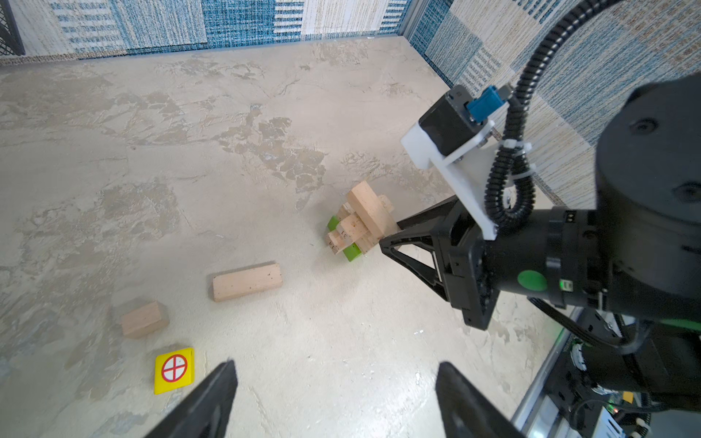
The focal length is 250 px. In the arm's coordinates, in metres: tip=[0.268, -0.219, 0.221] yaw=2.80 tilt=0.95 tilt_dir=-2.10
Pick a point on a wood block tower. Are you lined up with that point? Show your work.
Wood block tower: pixel (355, 227)
Spot straight below the gripper: (284, 345)
Offset right in the image ≈ 0.059 m
Offset up in the image ≈ 0.109 m
Image right, in the arm's axes = (cos(yaw), sin(yaw)) = (cos(2.80), sin(2.80)) = (-0.942, 0.335)
Image up, in the arm's axes = (-sin(yaw), cos(yaw)) = (-0.335, -0.942)
Move = offset right * image right + offset up * image up = 0.059 * (-0.942, 0.335) + 0.109 * (-0.335, -0.942) = (-0.092, -0.083) m
Goal = tip + move = (0.268, -0.219) + (-0.092, -0.083) = (0.176, -0.302) m
Distance to move = sqrt((-0.092)^2 + (-0.083)^2) = 0.124 m
Lined up (within 0.02 m)? 0.124 >= 0.02, so no
